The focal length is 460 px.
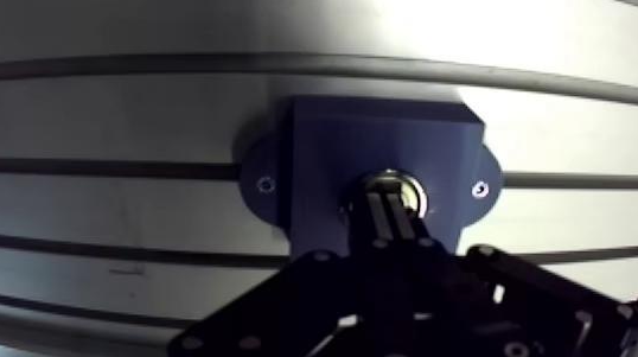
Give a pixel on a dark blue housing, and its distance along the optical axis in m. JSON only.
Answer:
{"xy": [323, 142], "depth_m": 0.167}

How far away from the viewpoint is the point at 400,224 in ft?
0.499

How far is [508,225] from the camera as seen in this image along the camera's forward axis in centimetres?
22.2

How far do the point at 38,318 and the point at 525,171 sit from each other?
30.2cm

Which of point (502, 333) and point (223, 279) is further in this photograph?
point (223, 279)

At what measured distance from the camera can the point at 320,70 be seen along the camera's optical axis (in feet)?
0.606

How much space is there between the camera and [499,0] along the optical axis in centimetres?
16.8

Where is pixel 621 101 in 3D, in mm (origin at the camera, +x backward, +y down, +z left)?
(-194, -38, -156)

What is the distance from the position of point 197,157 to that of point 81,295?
0.122 meters

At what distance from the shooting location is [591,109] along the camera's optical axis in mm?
193

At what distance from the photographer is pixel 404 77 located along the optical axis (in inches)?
7.39

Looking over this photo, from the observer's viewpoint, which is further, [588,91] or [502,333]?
[588,91]

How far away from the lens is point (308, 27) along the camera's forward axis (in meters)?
0.171

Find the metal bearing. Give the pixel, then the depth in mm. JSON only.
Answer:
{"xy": [414, 192], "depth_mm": 174}

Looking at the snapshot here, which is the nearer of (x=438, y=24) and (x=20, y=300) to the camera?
(x=438, y=24)

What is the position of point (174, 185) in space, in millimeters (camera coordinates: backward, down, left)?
(-203, 3, 66)

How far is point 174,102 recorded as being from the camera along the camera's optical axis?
7.22 inches

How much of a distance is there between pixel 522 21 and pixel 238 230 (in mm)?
161

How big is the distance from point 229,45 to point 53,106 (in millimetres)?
88
